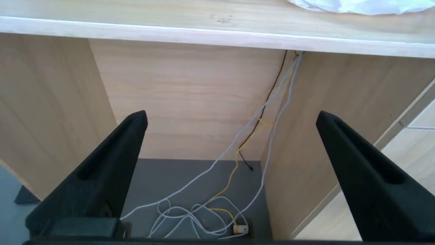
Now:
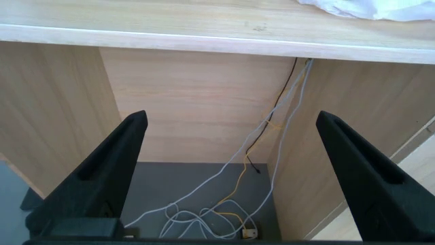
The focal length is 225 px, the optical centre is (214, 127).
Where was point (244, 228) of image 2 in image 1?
[235, 224]
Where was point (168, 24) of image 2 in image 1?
[136, 15]
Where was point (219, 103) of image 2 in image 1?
[210, 99]
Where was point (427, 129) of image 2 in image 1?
[400, 122]
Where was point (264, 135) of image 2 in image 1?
[256, 132]
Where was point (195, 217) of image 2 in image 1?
[187, 213]
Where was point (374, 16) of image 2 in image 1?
[339, 9]
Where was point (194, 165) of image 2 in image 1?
[187, 161]
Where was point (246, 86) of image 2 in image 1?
[236, 82]
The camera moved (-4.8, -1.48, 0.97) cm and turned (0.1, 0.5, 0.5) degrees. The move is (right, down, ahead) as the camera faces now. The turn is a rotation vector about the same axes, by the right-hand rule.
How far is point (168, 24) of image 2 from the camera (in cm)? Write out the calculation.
Same point in image 1: (136, 15)
Lens distortion: small
Without the rotation = (136, 15) rotated by (-0.1, -0.5, -0.5) degrees = (133, 16)
Disparity in x = 133 - 168 = -35 px
Pixels from centre = 133 - 214 = -81 px
Depth = (focal length × move right - pixels from centre × move ahead) / disparity = (225 × (-4.8) - (-81) × 0.97) / (-35) = (-1080 - (-78.57)) / (-35) = -1001.43 / (-35) = 28.6 cm
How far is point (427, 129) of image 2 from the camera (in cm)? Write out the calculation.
Same point in image 1: (400, 122)
Lens distortion: small
Without the rotation = (400, 122) rotated by (-0.1, -0.5, -0.5) degrees = (397, 121)
Disparity in x = 397 - 427 = -30 px
Pixels from centre = 397 - 214 = 183 px
Depth = (focal length × move right - pixels from centre × move ahead) / disparity = (225 × (-4.8) - 183 × 0.97) / (-30) = (-1080 - 177.51) / (-30) = -1257.51 / (-30) = 41.9 cm
